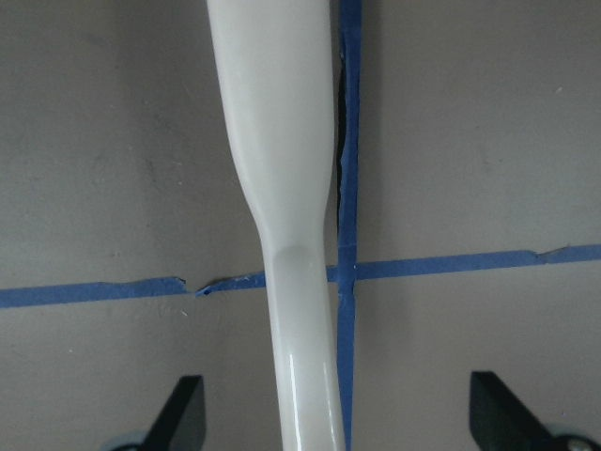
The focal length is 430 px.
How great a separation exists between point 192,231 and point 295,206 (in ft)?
0.257

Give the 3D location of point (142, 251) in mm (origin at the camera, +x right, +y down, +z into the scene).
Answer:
(-80, 14, 212)

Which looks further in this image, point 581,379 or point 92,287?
point 581,379

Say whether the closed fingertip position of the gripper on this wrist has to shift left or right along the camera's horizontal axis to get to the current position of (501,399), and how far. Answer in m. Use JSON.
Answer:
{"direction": "right", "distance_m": 0.046}

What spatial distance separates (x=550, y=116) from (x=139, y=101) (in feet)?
0.645

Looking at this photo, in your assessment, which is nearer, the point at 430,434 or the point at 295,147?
the point at 295,147

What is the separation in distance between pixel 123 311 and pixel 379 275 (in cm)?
13.4

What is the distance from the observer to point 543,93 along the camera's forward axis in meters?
0.212

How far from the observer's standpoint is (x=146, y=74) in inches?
7.33

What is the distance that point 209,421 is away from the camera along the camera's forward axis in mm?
250

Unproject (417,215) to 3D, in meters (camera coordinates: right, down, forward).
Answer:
(0.058, -0.004, 0.225)

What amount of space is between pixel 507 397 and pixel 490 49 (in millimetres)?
154

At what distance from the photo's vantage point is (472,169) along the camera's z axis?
0.220m

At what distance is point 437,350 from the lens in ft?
0.835

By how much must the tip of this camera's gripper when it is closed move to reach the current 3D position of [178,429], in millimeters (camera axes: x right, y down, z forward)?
(-44, -6, -47)

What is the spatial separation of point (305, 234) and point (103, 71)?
113mm

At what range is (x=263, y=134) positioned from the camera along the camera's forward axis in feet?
0.483

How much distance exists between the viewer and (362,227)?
0.731 ft

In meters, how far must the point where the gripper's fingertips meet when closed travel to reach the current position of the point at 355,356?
0.092

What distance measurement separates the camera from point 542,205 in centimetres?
23.2

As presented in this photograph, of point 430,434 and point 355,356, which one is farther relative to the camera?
point 430,434

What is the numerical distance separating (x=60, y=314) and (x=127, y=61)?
5.03 inches

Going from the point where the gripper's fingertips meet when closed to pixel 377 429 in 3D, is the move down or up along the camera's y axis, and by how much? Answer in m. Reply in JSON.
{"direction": "down", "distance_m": 0.068}

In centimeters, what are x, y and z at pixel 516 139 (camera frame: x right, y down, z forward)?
(10.6, -4.2, 21.8)

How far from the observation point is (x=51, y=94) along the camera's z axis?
18.4cm

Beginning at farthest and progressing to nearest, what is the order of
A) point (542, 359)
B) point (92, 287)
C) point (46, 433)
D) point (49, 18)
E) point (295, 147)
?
point (542, 359) > point (46, 433) > point (92, 287) > point (49, 18) > point (295, 147)

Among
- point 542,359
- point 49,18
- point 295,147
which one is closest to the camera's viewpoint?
point 295,147
